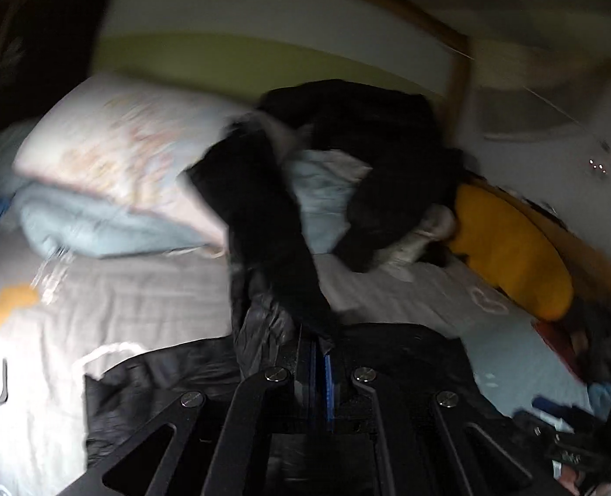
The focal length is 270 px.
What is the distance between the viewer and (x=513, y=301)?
0.617 meters

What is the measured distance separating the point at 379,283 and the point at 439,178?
38.1 cm

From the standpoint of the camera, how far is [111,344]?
1.029 feet

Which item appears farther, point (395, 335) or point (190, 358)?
point (395, 335)

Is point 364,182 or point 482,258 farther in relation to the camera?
point 482,258

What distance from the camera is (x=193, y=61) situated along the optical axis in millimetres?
695

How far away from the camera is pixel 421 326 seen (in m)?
0.420

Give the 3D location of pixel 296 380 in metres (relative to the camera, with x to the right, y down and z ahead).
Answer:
(-0.003, 0.042, 0.078)

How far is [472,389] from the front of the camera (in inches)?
12.39

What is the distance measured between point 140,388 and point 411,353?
0.383 meters

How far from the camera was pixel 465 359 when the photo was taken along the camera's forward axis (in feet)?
1.201

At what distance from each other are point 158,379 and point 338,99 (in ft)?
2.646

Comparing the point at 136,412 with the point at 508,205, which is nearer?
the point at 136,412

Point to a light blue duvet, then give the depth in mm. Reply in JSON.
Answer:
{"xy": [98, 227], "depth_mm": 461}

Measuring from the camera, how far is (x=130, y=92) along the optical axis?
444mm

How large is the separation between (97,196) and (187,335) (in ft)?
1.245

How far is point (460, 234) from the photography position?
83.1 centimetres

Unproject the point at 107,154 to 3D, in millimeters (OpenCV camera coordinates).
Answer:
(-410, -193, 420)
